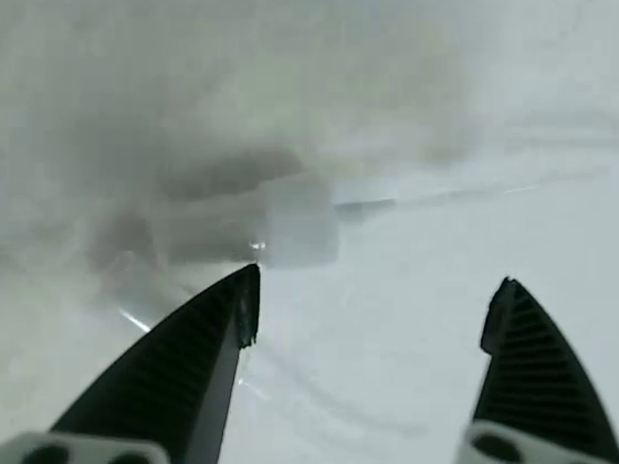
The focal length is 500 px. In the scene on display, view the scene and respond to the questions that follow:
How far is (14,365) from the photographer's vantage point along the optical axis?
136mm

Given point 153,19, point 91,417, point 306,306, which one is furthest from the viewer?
point 306,306

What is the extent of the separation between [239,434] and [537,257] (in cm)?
12.2

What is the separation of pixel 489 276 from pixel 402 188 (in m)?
0.052

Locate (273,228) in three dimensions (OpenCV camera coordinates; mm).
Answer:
(-10, -1, 144)

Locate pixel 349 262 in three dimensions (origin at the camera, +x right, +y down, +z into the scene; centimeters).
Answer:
(1.3, 1.0, 15.9)

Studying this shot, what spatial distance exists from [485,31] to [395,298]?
8.7cm

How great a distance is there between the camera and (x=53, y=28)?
0.108 meters

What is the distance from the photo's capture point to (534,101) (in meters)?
0.160

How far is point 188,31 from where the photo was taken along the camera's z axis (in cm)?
11.8

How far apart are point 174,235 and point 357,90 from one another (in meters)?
0.064

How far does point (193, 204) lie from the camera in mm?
134

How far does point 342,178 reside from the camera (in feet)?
0.480

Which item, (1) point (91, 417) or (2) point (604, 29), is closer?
(1) point (91, 417)

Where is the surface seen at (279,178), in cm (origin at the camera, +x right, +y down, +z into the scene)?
(-0.9, -1.5, 14.0)

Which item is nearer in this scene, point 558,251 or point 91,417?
point 91,417

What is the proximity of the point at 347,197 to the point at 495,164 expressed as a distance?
0.166 feet

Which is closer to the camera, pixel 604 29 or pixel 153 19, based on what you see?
pixel 153 19

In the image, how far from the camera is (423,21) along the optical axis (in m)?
0.139

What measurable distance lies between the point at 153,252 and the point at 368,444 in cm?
11.8

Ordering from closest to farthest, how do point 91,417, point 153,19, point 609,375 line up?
point 91,417
point 153,19
point 609,375

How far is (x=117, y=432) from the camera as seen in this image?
80mm

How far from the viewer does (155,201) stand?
131 mm
